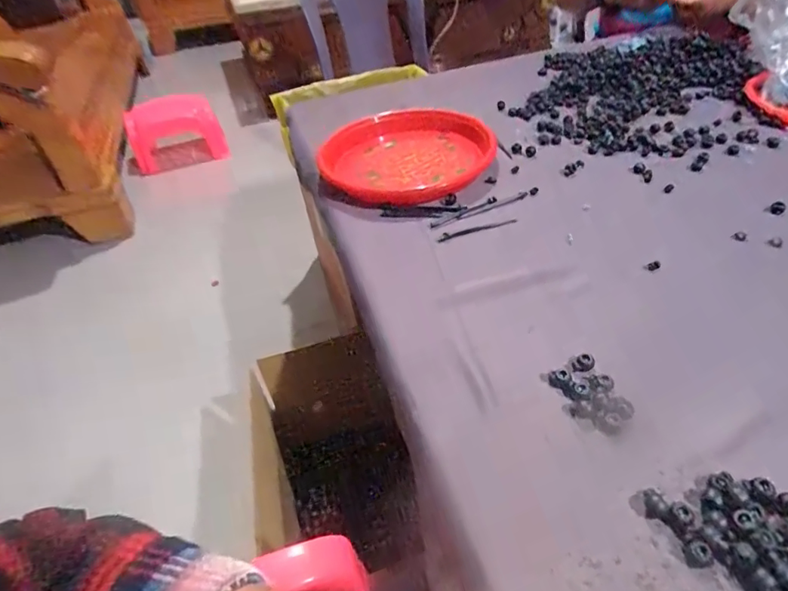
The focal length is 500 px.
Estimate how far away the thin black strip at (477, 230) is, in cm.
62.2
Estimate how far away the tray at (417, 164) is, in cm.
73.6
